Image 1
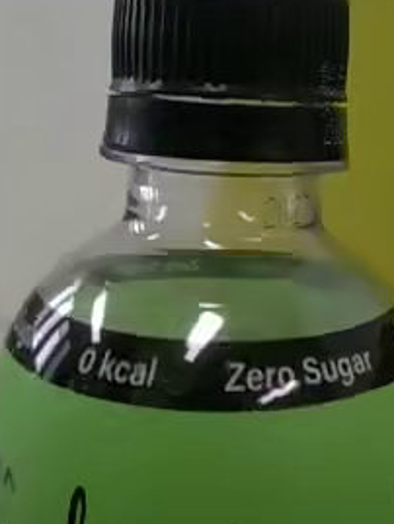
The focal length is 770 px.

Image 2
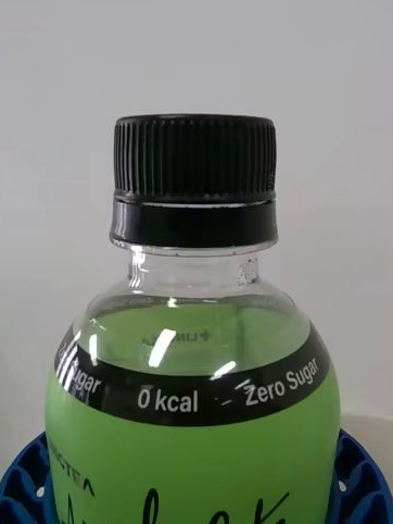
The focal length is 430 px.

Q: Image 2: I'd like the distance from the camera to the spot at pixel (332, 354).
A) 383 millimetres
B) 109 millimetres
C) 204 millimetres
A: A) 383 millimetres
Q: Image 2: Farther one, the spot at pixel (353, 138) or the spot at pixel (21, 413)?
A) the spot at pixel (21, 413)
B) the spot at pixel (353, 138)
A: A) the spot at pixel (21, 413)
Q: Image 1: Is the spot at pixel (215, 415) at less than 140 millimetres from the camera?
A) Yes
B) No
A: A) Yes
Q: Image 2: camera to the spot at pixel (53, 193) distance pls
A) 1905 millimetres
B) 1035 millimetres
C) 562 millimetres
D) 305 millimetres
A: C) 562 millimetres
